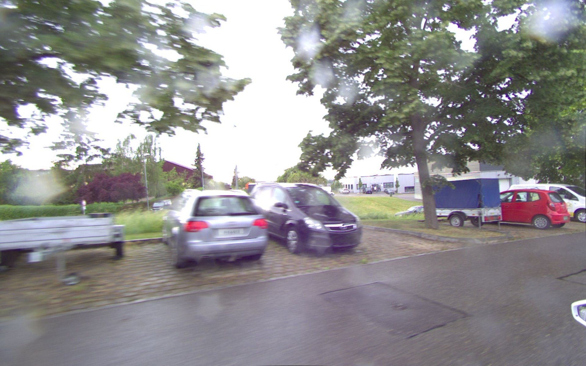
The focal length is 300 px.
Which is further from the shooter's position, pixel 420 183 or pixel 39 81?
pixel 420 183

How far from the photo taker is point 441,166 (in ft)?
34.1

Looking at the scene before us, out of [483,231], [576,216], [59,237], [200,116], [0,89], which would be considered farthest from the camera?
[576,216]

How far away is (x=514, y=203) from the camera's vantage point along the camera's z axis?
12439 millimetres

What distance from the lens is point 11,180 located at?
46982mm

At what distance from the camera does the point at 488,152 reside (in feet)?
33.9

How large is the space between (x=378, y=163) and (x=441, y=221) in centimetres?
342

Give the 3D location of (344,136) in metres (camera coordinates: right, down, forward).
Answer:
(1.67, -1.57, 10.13)

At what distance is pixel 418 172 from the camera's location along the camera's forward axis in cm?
1099

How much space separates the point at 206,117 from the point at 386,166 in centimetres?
892

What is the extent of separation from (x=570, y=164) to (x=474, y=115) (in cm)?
1056

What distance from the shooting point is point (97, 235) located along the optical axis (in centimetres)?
517

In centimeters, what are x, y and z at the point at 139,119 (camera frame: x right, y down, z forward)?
(-330, -134, 638)

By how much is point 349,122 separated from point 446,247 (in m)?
5.82

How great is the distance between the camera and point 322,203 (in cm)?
671

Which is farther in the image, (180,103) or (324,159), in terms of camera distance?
(324,159)

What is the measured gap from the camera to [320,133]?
11.8m

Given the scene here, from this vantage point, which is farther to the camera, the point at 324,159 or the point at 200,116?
the point at 324,159

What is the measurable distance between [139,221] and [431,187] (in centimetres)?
1146

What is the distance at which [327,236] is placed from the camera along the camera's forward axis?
6.63 meters

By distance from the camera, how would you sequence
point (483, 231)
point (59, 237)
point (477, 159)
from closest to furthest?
point (59, 237) < point (483, 231) < point (477, 159)

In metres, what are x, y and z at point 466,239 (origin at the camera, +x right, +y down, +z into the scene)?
(4.75, 1.45, 8.35)

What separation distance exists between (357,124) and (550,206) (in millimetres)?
7998
